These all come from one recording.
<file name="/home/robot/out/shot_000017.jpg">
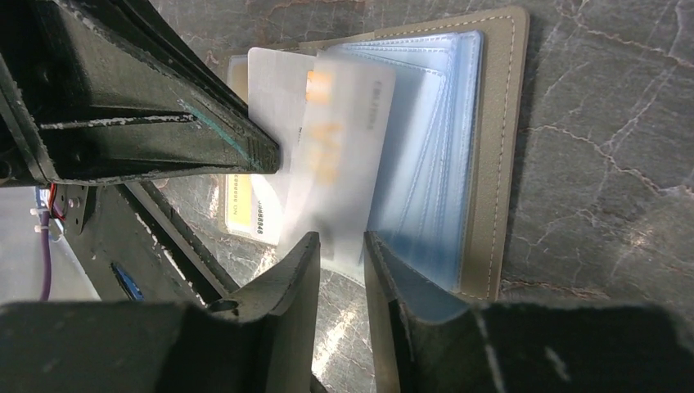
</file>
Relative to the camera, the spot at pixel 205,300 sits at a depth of 243mm.
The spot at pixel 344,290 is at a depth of 172mm.
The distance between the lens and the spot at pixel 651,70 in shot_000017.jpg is 101mm.
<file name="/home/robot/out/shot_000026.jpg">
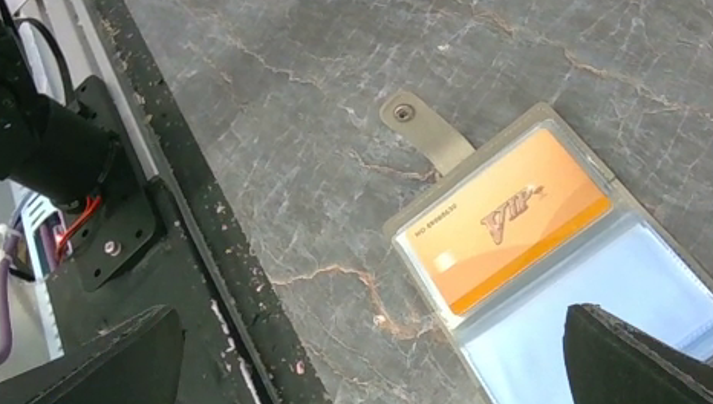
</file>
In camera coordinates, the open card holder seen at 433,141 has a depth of 350mm.
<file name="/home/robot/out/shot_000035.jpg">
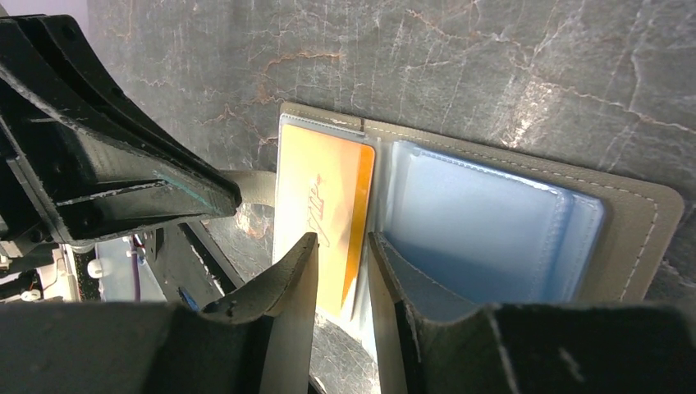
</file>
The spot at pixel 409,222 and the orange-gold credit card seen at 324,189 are 47mm apart.
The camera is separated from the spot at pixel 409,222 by 133mm.
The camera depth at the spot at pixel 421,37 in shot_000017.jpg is 134mm.
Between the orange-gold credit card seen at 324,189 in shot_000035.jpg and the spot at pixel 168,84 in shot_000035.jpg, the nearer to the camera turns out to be the orange-gold credit card seen at 324,189 in shot_000035.jpg.
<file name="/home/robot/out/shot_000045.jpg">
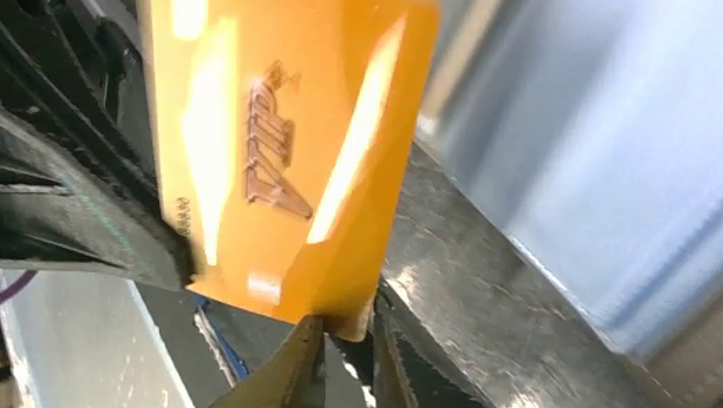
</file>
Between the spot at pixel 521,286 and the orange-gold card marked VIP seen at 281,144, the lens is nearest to the orange-gold card marked VIP seen at 281,144.
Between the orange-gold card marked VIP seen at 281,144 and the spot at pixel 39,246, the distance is 87mm.
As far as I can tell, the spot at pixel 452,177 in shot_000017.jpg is 133mm from the camera.
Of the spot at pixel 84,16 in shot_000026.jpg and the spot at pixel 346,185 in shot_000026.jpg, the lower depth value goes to the spot at pixel 346,185 in shot_000026.jpg.
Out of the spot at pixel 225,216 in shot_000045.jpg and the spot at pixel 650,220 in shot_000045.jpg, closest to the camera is the spot at pixel 650,220 in shot_000045.jpg.
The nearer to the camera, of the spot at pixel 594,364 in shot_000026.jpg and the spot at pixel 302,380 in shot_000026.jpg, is the spot at pixel 594,364 in shot_000026.jpg.
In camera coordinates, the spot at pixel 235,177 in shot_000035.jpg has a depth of 240mm.
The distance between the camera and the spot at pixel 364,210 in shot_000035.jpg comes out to 147mm.
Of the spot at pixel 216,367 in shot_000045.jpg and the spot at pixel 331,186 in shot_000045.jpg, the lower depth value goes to the spot at pixel 331,186 in shot_000045.jpg.
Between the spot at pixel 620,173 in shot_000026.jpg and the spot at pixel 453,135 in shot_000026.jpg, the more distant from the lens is the spot at pixel 453,135 in shot_000026.jpg.
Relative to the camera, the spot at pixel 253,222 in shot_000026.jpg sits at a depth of 402mm.
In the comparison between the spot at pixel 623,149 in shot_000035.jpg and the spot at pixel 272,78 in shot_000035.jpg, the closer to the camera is the spot at pixel 623,149 in shot_000035.jpg.
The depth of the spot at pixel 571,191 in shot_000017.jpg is 115mm.
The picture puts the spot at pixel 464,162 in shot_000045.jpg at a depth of 152mm.
